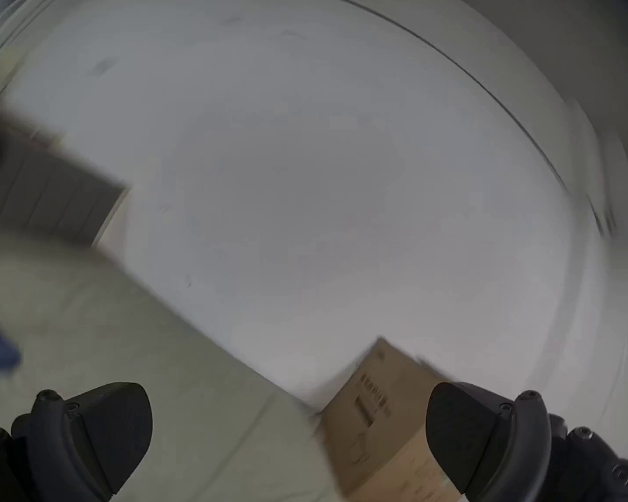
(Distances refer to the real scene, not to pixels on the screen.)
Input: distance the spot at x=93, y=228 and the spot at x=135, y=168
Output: Around 40.3 cm
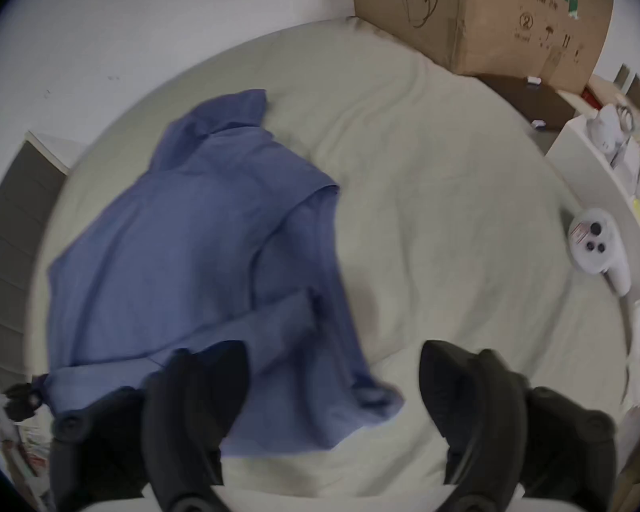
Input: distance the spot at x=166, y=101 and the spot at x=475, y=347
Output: Around 77.6 cm
